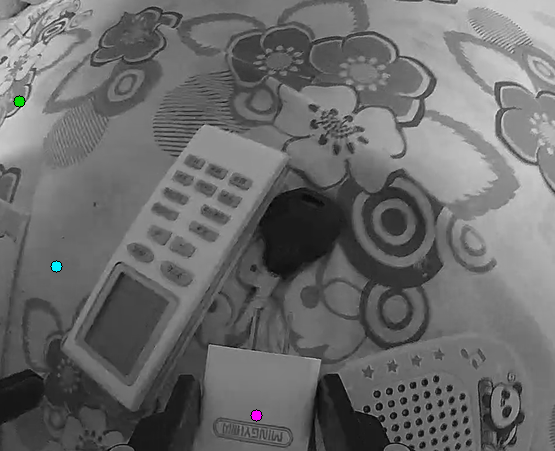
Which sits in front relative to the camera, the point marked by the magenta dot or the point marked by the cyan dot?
The point marked by the magenta dot

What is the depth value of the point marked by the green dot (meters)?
Around 0.237 m

